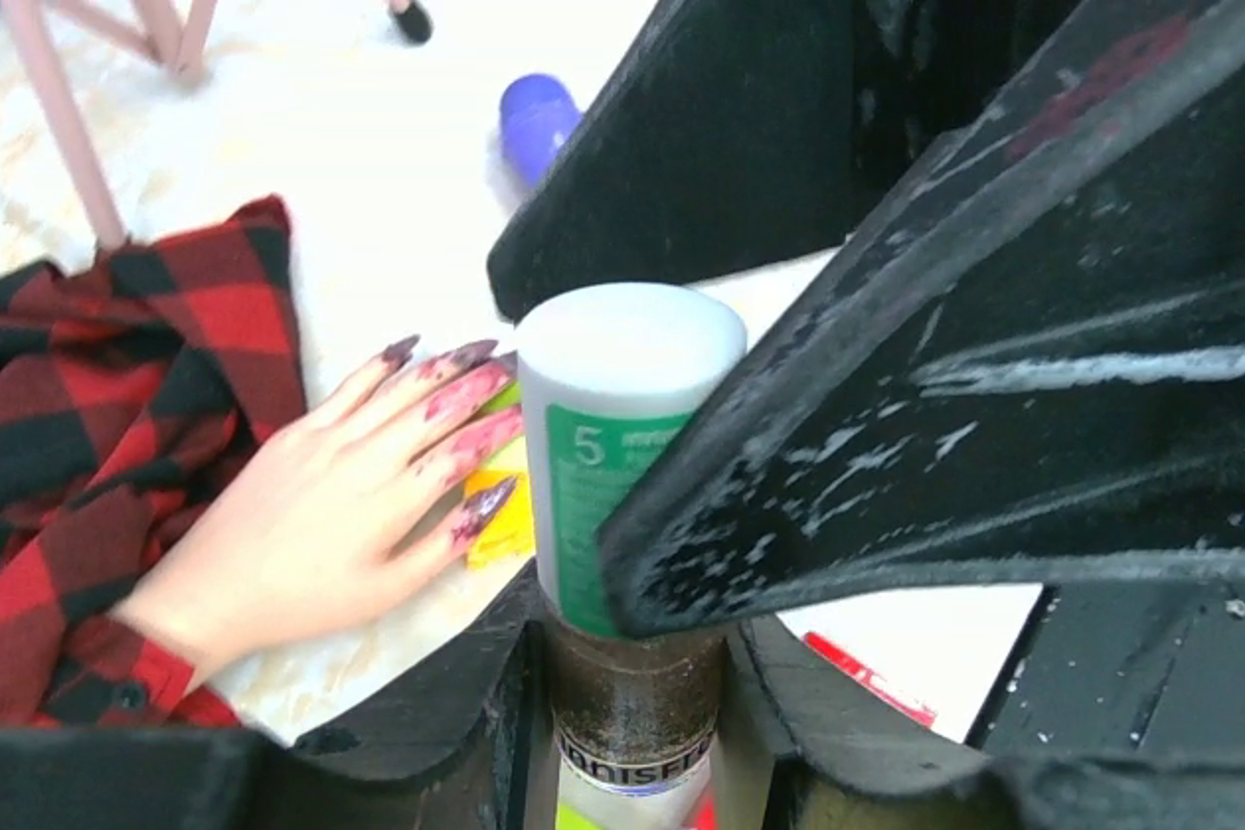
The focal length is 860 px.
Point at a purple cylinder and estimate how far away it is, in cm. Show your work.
Position in the image: (540, 109)
Endpoints: (508, 158), (557, 82)
Size in the image = sqrt((557 - 508)**2 + (158 - 82)**2) = 90 px
True size ~ 4.8 cm
Distance = focal length * true size / size in the image = 860 * 4.8 / 90 = 45.9 cm
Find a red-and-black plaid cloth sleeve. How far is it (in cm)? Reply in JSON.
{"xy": [10, 455], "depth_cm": 31.8}
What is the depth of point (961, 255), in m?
0.07
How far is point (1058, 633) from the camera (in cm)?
40.8
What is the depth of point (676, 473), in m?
0.08
